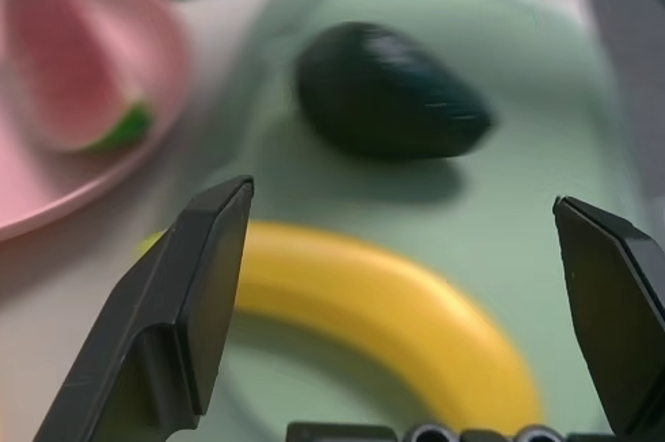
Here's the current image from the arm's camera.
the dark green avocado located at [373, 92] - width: 6 centimetres
